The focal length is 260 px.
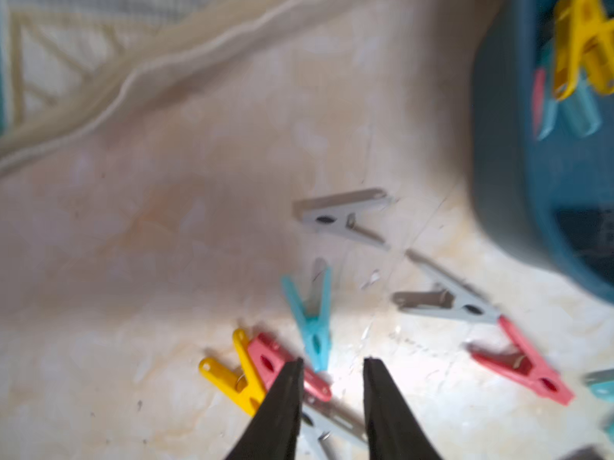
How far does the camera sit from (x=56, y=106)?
9.0 centimetres

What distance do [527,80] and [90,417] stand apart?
287 mm

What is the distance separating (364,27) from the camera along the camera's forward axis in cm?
16.2

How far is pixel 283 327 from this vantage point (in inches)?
6.48

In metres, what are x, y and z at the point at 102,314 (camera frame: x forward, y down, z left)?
(0.179, 0.051, 0.129)

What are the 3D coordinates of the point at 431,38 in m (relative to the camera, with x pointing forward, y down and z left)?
(0.157, -0.114, -0.079)

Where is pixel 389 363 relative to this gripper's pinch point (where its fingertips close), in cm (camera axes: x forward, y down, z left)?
(6.0, 2.8, -4.2)

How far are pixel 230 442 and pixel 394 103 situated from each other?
224 millimetres

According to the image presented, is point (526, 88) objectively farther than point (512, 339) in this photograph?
No

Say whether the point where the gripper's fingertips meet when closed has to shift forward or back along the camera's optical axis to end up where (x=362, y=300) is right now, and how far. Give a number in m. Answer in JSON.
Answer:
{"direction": "forward", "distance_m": 0.063}

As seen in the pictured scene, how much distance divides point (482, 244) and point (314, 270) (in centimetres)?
10.5

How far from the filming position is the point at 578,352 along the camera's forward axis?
14.1cm

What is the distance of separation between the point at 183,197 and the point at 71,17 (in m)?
0.106

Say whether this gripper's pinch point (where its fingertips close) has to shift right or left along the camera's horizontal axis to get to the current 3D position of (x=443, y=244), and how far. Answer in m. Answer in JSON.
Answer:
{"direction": "right", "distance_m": 0.076}

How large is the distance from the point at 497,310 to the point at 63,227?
0.280 metres

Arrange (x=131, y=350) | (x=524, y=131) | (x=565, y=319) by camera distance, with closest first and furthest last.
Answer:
(x=524, y=131) < (x=565, y=319) < (x=131, y=350)

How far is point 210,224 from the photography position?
17.2cm

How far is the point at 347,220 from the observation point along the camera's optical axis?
0.160 m

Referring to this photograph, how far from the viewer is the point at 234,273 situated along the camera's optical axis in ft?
0.554

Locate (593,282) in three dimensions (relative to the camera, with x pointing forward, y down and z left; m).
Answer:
(0.082, 0.017, -0.101)

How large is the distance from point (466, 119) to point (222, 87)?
15.7 cm

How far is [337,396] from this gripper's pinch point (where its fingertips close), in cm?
8.0

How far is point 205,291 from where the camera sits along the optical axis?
0.171m

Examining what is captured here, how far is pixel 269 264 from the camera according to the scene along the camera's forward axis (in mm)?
166

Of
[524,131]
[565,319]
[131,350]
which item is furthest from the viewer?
[131,350]

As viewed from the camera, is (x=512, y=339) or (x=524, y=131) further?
(x=512, y=339)

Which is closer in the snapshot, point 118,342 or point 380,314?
point 380,314
